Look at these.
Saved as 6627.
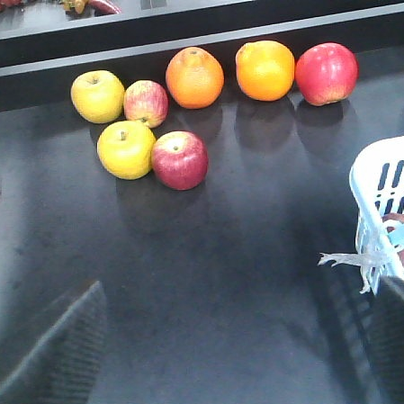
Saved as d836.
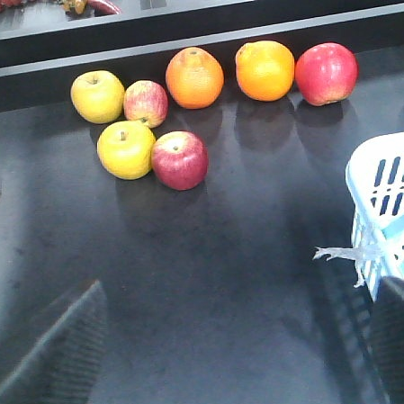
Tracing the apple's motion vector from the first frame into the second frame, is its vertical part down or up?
down
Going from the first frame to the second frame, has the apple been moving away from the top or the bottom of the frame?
the top
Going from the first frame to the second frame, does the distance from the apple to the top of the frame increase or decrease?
increase
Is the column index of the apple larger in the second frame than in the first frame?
no
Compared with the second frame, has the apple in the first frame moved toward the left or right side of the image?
right
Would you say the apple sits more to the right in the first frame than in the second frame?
yes
